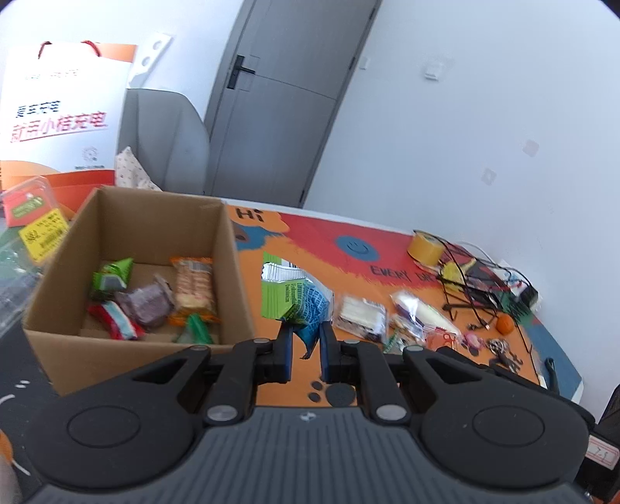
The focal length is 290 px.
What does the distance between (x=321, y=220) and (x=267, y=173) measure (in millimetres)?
1487

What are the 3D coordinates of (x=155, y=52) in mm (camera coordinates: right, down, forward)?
(-881, -1208, 1175)

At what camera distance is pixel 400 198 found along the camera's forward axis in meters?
1.253

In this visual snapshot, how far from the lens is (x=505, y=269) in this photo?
644 mm

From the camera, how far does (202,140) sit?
832 millimetres

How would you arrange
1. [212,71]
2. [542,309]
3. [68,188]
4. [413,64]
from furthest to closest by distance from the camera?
[212,71], [413,64], [542,309], [68,188]

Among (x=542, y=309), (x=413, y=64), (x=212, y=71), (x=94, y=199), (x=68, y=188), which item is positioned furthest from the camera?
(x=212, y=71)

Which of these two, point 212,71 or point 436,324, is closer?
point 436,324

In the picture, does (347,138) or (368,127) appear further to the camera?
(347,138)

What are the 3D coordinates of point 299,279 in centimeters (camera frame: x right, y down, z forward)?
(-0.3, 0.9, 12.9)

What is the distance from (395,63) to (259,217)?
138.8 cm

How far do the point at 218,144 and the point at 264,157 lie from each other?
13.36 inches

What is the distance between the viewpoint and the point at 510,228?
0.754 meters

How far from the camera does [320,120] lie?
1.850m

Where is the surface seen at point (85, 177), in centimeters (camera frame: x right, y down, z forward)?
(-31.8, -11.8, 31.2)

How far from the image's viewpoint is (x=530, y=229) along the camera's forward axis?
68.6cm

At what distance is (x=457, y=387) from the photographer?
0.212 ft

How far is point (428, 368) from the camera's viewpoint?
0.262 feet

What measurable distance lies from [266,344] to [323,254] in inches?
15.53

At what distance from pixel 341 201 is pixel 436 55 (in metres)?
1.014

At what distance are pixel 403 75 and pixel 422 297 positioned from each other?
130.6cm

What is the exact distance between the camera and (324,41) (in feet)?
4.916

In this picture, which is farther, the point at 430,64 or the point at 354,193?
the point at 354,193
